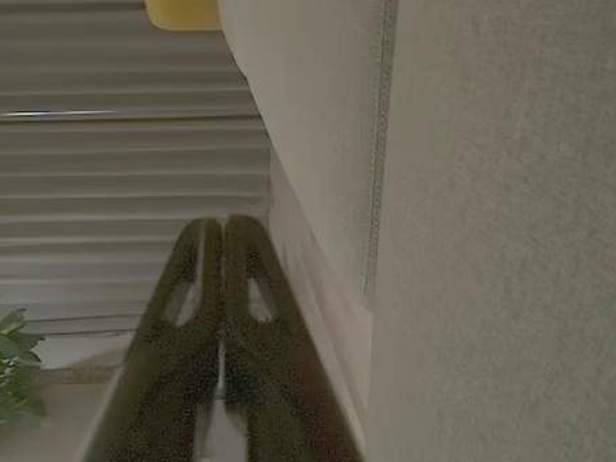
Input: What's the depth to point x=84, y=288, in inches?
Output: About 161.3 inches.
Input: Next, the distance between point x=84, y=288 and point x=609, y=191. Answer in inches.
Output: About 164.7 inches.
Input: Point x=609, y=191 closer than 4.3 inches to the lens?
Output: No.
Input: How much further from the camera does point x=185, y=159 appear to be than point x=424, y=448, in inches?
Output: About 137.9 inches.
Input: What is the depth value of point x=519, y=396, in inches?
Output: About 9.9 inches.
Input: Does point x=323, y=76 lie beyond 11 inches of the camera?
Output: Yes.
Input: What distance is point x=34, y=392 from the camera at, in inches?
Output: About 138.9 inches.
